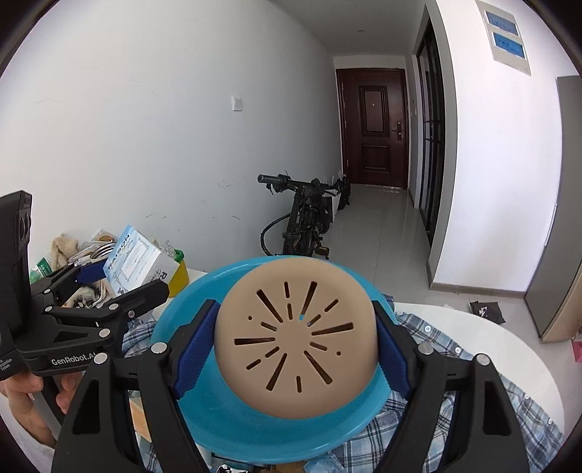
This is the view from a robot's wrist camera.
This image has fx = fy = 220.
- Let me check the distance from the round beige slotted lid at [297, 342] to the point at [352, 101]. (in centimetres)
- I get 415.1 centimetres.
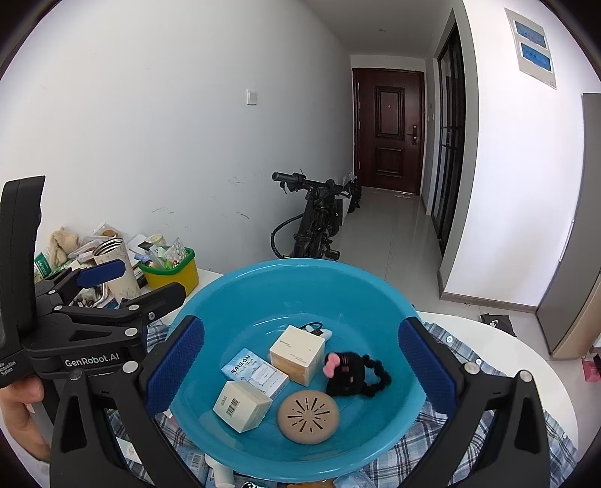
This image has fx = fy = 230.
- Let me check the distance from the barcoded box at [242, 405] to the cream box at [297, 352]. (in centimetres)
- I get 10.4 centimetres.
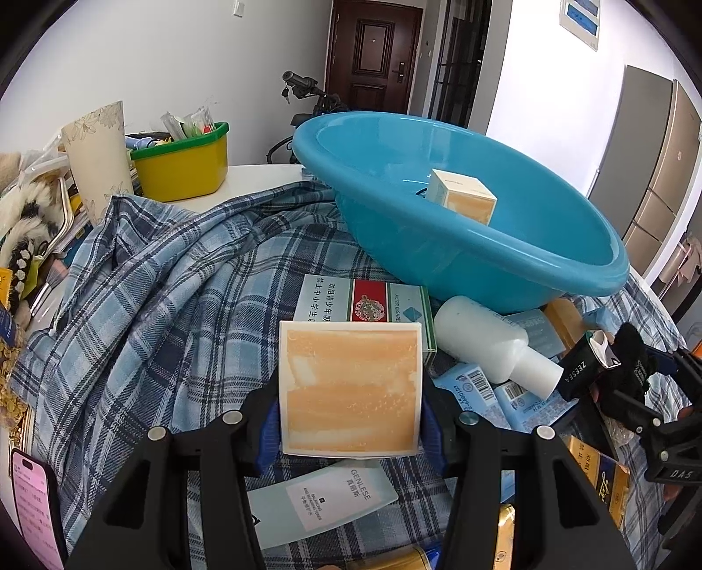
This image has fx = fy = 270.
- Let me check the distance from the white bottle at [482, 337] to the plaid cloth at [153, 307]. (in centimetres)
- I get 20.1 centimetres.
